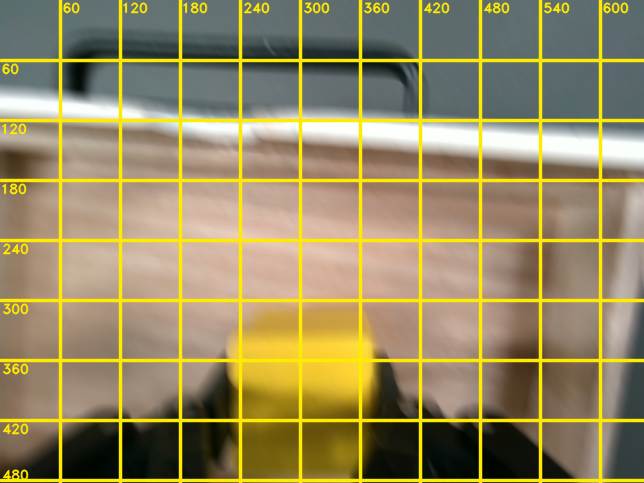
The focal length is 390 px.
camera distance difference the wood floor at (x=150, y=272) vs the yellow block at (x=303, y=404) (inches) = 3.1
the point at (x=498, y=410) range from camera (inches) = 7.8
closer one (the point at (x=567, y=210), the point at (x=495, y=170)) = point at (x=495, y=170)
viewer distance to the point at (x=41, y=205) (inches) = 8.4
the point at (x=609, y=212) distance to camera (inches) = 6.3
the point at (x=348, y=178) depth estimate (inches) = 6.6
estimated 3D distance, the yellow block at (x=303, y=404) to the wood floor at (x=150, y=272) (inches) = 4.9
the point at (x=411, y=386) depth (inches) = 7.9
